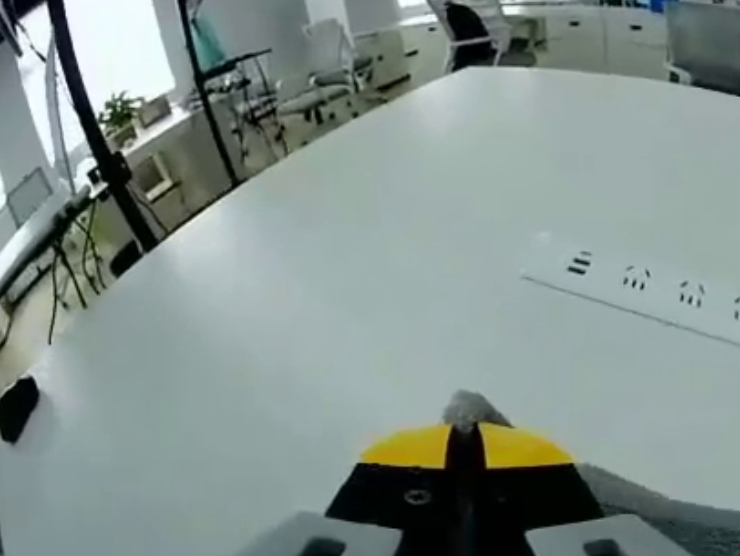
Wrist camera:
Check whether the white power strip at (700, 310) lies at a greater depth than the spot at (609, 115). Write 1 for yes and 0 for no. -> 0
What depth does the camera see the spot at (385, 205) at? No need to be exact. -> The depth is 0.38 m.
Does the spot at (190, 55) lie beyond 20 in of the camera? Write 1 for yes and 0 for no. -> 1
